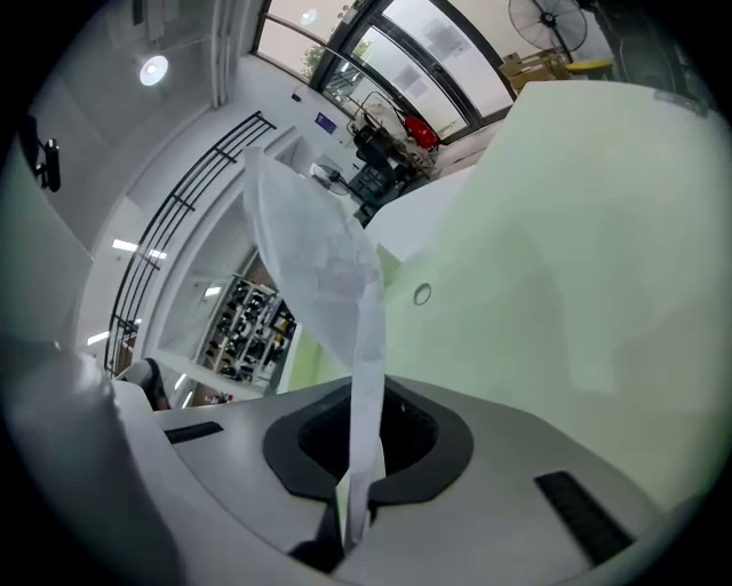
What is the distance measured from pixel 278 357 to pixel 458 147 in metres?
4.864

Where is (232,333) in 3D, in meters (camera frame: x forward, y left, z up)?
(2.686, 2.673, -0.774)

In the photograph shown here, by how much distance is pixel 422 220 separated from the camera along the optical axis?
11.85 inches

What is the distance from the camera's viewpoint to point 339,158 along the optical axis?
3.253m

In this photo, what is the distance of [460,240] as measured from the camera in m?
0.179

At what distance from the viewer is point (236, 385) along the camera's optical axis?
8.197 ft

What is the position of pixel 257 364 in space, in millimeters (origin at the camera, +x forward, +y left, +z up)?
(2910, 2313, -1428)

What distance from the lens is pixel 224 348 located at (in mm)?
2578

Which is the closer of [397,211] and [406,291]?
[406,291]

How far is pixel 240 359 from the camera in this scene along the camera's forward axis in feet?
8.511

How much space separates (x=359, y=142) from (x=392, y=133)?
2.628 ft

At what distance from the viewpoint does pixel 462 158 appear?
1.792m

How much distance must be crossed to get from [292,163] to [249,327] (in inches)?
172.48

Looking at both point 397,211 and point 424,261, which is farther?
point 397,211

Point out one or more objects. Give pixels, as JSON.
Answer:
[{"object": "paper", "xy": [315, 258]}, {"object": "green folder", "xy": [549, 264]}]

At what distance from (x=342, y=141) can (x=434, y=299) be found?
161.88 inches

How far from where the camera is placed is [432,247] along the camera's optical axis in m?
0.214
